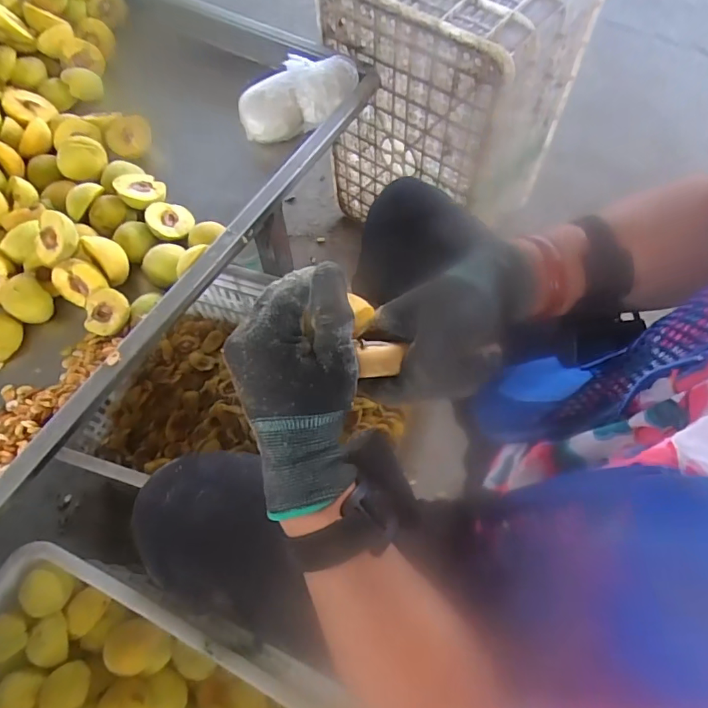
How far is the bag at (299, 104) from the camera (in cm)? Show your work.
Opposite edges: (248, 139), (348, 58)
Actual size ≈ 19.2 cm
Size in pixels = √((348 - 248)² + (139 - 58)²) = 129 px
Focal length ≈ 490 px
Distance from the camera = focal length × actual size / size in pixels = 490 × 19.2 / 129 = 72.9 cm
